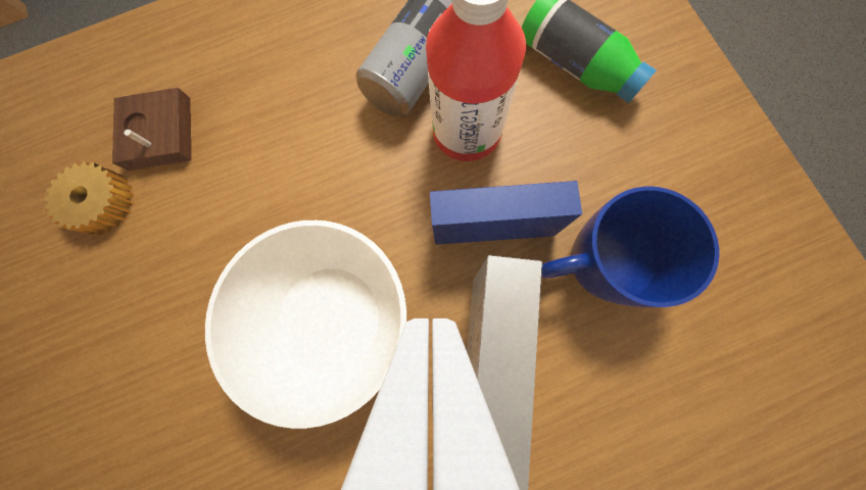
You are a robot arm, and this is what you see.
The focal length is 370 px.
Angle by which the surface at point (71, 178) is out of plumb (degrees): 90 degrees
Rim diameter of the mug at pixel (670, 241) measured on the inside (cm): 7.5 centimetres
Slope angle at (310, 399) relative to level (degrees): 61 degrees
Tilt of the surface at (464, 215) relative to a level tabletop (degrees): 0 degrees
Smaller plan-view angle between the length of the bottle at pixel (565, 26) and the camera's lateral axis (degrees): 41 degrees
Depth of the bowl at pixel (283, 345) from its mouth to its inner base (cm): 5.0 centimetres
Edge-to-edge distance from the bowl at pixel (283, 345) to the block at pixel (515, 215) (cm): 3.7 centimetres
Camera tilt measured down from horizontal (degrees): 78 degrees
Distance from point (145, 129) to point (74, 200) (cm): 8.4 centimetres
